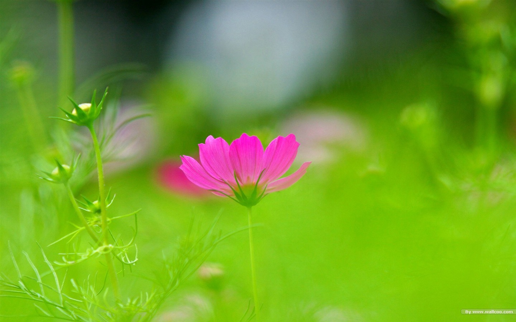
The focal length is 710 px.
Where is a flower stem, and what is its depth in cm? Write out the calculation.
Location: (103, 211)
Edges: (92, 125), (117, 298)
Size in pixels = √((117 - 92)² + (298 - 125)²) = 175 px
True size ≈ 8.9 cm
Depth = focal length × true size / size in pixels = 710 × 8.9 / 175 = 36.1 cm
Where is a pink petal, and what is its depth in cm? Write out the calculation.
Location: (200, 175)
Edges: (181, 160), (228, 194)
Size in pixels = √((228 - 181)² + (194 - 160)²) = 58 px
True size ≈ 3.0 cm
Depth = focal length × true size / size in pixels = 710 × 3.0 / 58 = 36.7 cm
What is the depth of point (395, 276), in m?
0.413
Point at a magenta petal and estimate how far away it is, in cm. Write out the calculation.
Location: (247, 158)
Edges: (244, 133), (248, 184)
Size in pixels = √((248 - 244)² + (184 - 133)²) = 51 px
True size ≈ 2.7 cm
Depth = focal length × true size / size in pixels = 710 × 2.7 / 51 = 37.6 cm
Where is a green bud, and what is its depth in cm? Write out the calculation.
Location: (84, 112)
Edges: (52, 118), (106, 94)
Size in pixels = √((106 - 52)² + (118 - 94)²) = 59 px
True size ≈ 3.0 cm
Depth = focal length × true size / size in pixels = 710 × 3.0 / 59 = 36.1 cm
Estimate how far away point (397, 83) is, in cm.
49.5
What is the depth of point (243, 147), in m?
0.365
